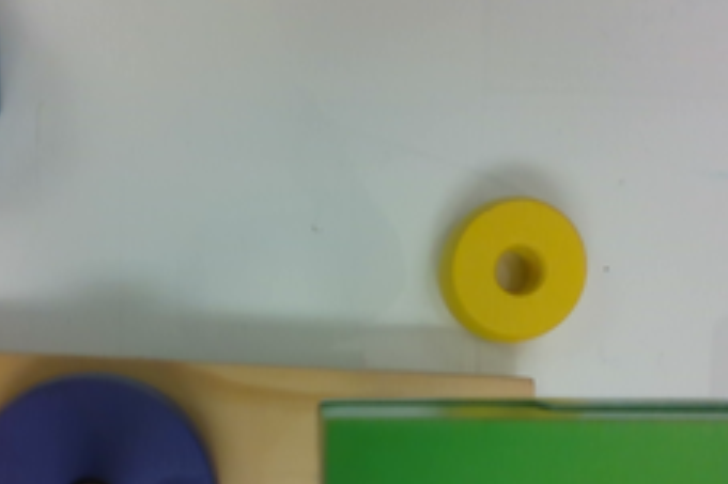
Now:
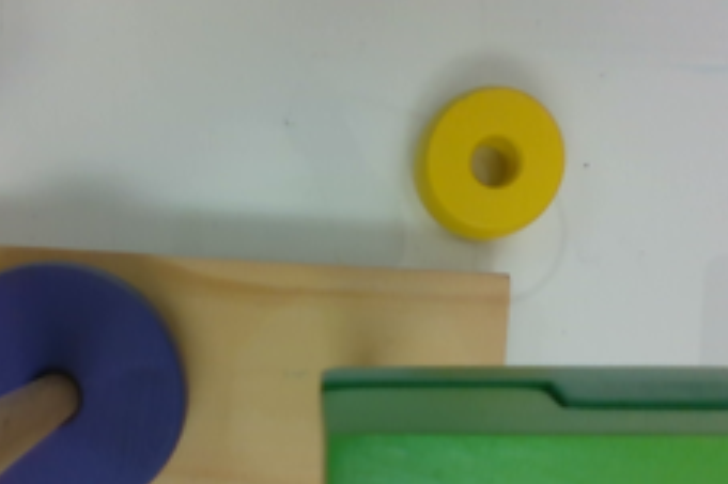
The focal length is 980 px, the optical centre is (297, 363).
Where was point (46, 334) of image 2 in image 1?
[83, 446]
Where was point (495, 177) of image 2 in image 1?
[519, 285]
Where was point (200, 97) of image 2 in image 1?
[230, 205]
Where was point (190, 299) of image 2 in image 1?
[222, 405]
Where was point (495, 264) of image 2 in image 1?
[519, 368]
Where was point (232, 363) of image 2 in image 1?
[262, 467]
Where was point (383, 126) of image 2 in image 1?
[408, 231]
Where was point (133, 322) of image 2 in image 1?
[167, 432]
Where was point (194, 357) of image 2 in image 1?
[224, 461]
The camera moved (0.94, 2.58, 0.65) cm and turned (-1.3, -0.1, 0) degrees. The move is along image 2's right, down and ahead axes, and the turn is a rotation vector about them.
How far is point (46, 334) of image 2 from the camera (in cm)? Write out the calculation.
Same point in image 1: (83, 446)
Lens distortion: small
Without the rotation = (83, 446) rotated by (1.3, 0.1, 0) degrees = (85, 424)
Shift in y = 424 - 334 = 90 px
Pixels from centre = 424 - 363 = 61 px
Depth = (focal length · move down - pixels from centre · move ahead) / shift = (980 · 2.58 - 61 · 0.65) / 90 = (2528.4 - 39.65) / 90 = 2488.75 / 90 = 27.7 cm
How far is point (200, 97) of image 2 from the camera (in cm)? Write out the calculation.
Same point in image 1: (230, 205)
Lens distortion: small
Without the rotation = (230, 205) rotated by (1.3, 0.1, 0) degrees = (231, 182)
Shift in y = 182 - 97 = 85 px
Pixels from centre = 182 - 363 = -181 px
Depth = (focal length · move down - pixels from centre · move ahead) / shift = (980 · 2.58 - (-181) · 0.65) / 85 = (2528.4 - (-117.65)) / 85 = 2646.05 / 85 = 31.1 cm
